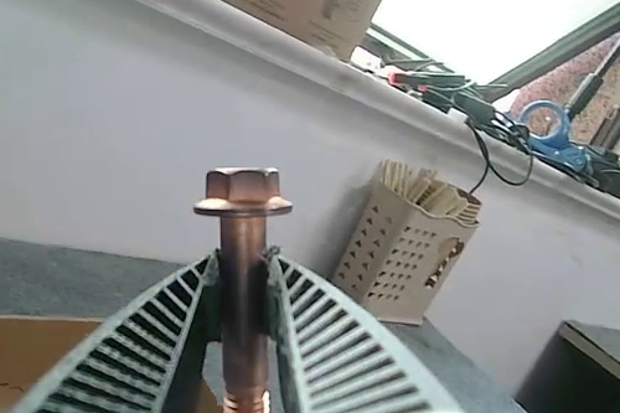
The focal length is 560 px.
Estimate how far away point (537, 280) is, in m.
0.90
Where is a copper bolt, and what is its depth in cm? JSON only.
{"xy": [242, 196], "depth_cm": 12.7}
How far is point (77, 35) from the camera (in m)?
0.44
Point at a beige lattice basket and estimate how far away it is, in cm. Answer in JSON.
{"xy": [402, 252], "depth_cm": 62.0}
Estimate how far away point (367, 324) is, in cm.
10.1
